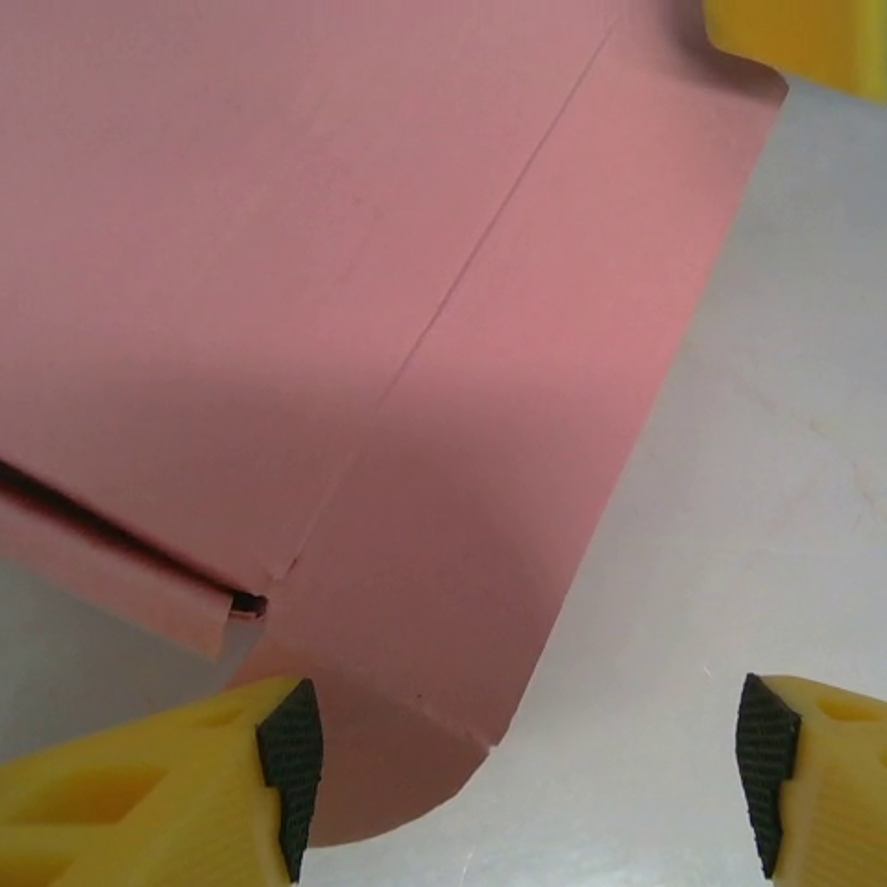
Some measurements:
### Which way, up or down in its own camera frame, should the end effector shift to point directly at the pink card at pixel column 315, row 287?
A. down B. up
B.

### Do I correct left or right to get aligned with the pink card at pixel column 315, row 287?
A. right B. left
B.

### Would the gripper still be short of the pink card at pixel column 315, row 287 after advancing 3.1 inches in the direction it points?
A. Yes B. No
B.

